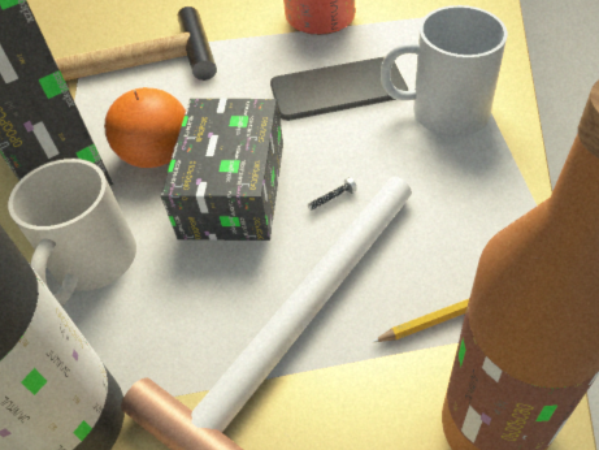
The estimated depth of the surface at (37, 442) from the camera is 38.5 cm.
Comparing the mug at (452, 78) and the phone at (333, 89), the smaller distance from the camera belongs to the mug.
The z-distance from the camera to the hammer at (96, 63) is 68.8 cm.
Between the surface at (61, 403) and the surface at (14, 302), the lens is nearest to the surface at (14, 302).
